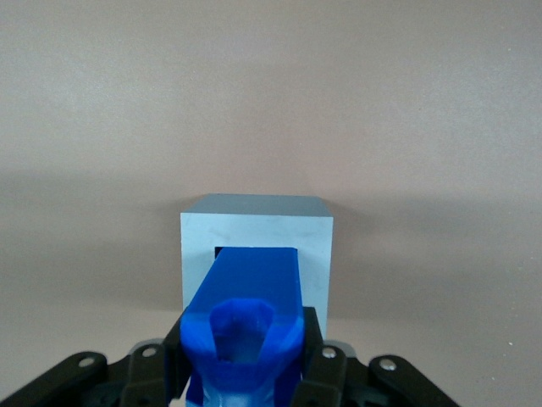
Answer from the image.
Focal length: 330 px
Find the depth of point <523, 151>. Close to 0.262m.
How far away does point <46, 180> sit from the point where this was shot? That's 0.266m.
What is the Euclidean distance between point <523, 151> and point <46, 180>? ~0.391m
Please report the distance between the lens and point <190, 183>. It's 0.267m away.
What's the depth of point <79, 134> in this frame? 0.260m.
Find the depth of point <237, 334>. Estimated at 0.131m.
